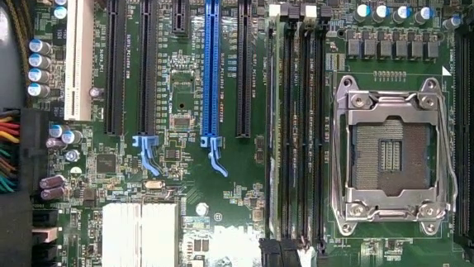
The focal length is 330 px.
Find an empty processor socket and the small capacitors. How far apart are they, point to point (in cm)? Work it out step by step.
Empty processor socket: pixel (392, 150), depth: about 21.1 cm
Small capacitors: pixel (401, 11), depth: about 20.7 cm
Difference in the image plane: about 8.9 cm
Depth difference = 21.1 - 20.7 = 0.4 cm
Straight-line distance = sqrt(difference in the image plane^2 + depth difference^2) = sqrt(8.9^2 + 0.4^2) = 8.9 cm
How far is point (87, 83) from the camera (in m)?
0.20
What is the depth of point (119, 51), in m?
0.21
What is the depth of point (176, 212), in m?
0.20
